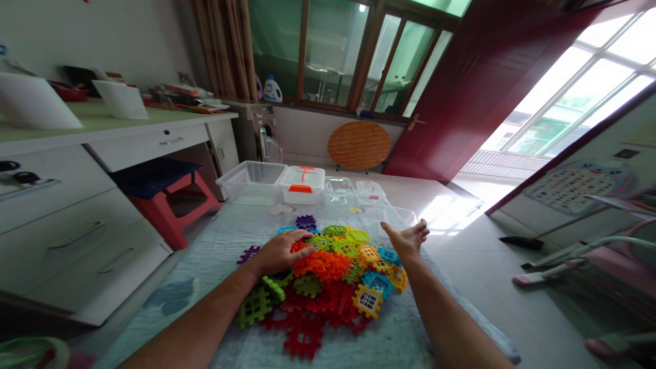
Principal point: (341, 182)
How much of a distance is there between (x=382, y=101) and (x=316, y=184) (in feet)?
7.332

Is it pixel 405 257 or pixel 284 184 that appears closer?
pixel 405 257

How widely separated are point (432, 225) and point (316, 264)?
3.749 m

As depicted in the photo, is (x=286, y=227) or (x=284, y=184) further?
(x=284, y=184)

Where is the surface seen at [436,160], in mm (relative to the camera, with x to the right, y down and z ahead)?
(1387, -429, 2329)

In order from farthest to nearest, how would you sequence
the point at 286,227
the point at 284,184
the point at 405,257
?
the point at 284,184, the point at 286,227, the point at 405,257

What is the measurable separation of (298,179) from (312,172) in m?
0.079

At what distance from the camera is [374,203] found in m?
0.659

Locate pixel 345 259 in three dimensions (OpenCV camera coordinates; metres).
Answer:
(0.008, 0.217, 0.334)

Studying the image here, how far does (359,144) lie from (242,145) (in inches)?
49.55

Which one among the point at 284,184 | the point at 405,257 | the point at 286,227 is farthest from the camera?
the point at 284,184

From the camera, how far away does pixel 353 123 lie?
6.108 feet

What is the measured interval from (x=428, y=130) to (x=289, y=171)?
78.58 inches

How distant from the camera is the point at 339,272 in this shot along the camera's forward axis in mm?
309

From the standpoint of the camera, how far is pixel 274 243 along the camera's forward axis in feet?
1.063

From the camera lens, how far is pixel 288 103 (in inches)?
70.30

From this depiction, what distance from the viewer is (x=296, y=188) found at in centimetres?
49.7

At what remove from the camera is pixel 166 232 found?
0.732 metres

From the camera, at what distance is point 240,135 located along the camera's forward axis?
1270mm

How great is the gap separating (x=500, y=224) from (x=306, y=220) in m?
2.287

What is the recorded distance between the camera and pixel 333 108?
194.5cm

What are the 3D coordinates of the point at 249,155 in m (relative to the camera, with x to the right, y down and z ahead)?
(-0.787, -0.298, 1.359)
